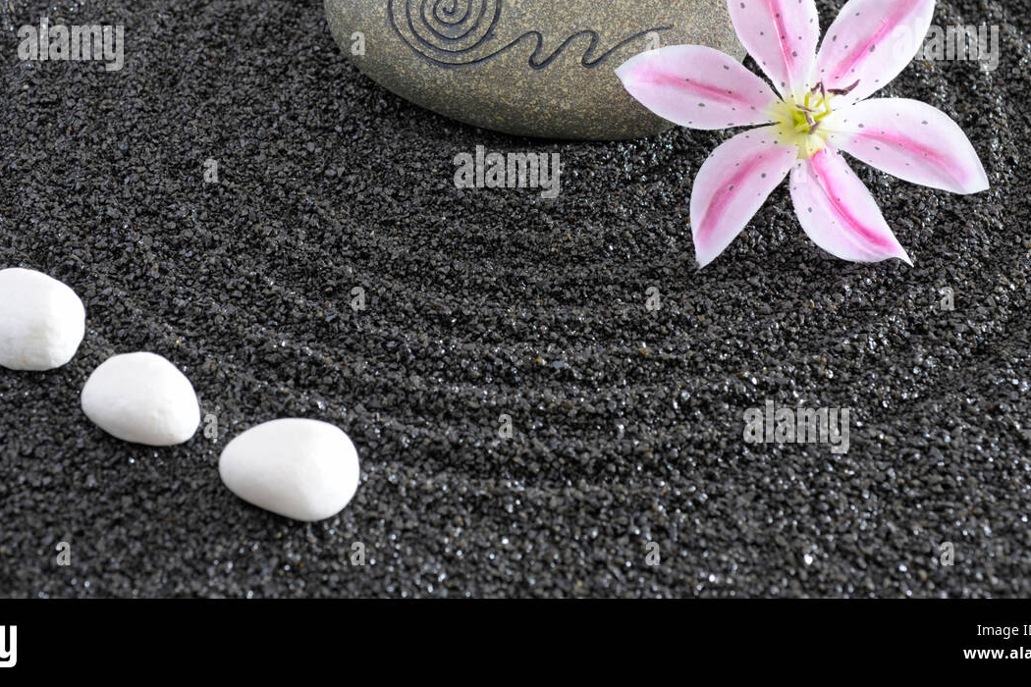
### Which is at a greater distance from the camera, the squiggle engraved line at <463, 13> or the white pebble at <293, 468>?
The squiggle engraved line.

### Tell me the distance between the white and pink petal at <697, 87> and the pink lily flower at <807, 110>.
Approx. 2.2 cm.

### Let me know how far beyond the surface at <846, 545> the surface at <462, 107> sits along the viewing direction.
Approx. 6.1 cm.

### The pink lily flower at <807, 110> — depth?
Approx. 36.6 cm.

### If you stretched a string from the squiggle engraved line at <463, 13> straight to the white pebble at <293, 468>, how long would it be?
Approx. 11.3 cm.

### Let me check the distance from the surface at <846, 545> to the surface at <946, 161>.
Approx. 7.8 cm.

### Let me know the depth of the white and pink petal at <697, 87>.
Approx. 36.5 cm.

